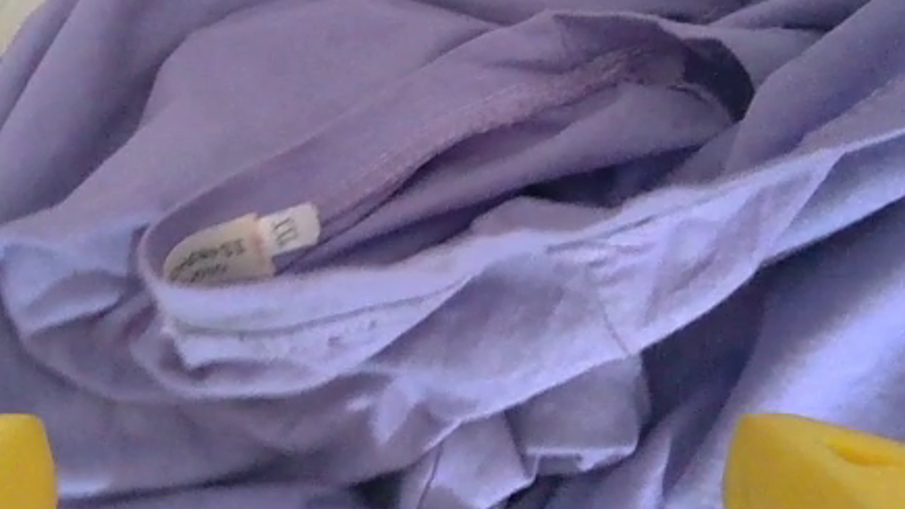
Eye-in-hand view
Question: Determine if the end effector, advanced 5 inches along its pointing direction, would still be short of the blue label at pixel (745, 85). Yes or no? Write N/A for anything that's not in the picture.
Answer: N/A

